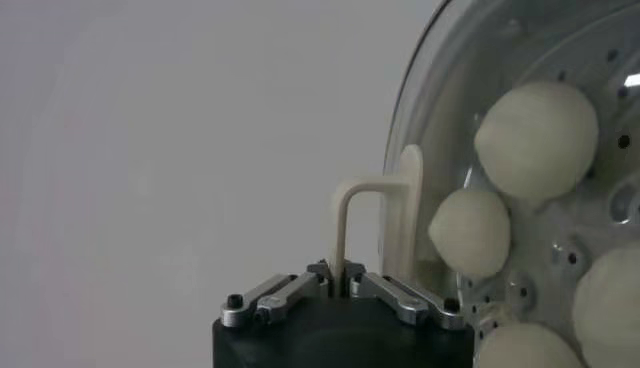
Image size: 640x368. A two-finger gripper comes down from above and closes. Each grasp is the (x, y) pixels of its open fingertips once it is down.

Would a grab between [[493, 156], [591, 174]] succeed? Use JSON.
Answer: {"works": true}

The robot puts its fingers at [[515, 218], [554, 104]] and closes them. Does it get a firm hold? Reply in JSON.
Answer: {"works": false, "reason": "finger_hits_object"}

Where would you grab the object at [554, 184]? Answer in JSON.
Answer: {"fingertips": [[516, 205], [552, 74]]}

